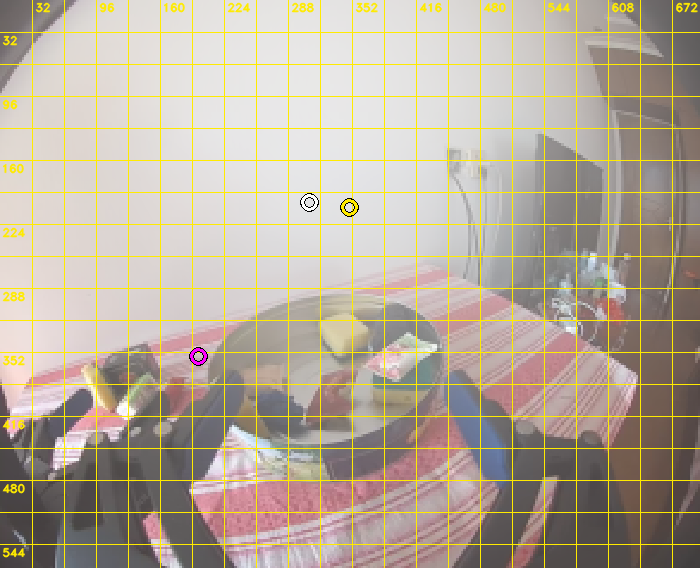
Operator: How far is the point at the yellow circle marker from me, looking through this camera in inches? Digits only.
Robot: 21.8
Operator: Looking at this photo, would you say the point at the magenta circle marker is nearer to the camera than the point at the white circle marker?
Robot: Yes
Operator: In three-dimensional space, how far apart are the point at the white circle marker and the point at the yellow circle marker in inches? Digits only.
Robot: 3.6
